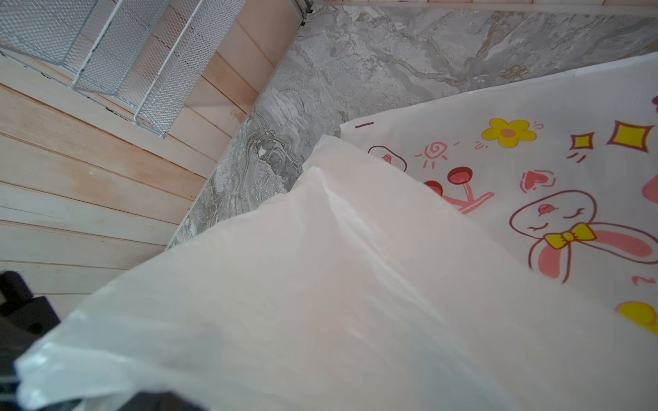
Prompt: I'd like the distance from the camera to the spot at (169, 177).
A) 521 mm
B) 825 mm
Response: A

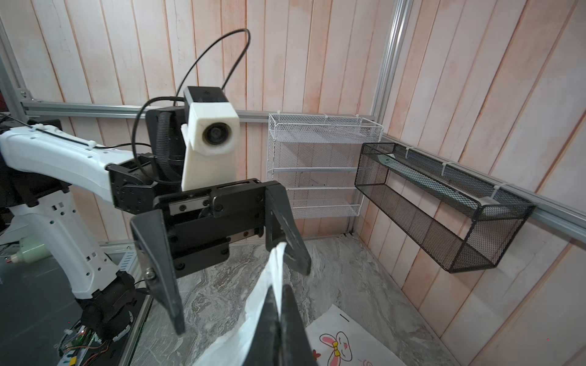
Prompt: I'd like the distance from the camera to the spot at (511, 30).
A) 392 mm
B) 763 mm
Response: A

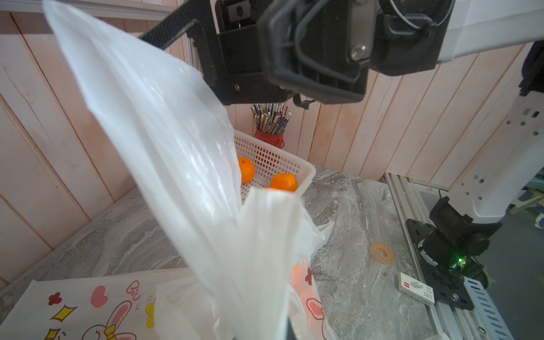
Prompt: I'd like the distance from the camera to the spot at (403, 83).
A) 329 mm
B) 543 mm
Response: B

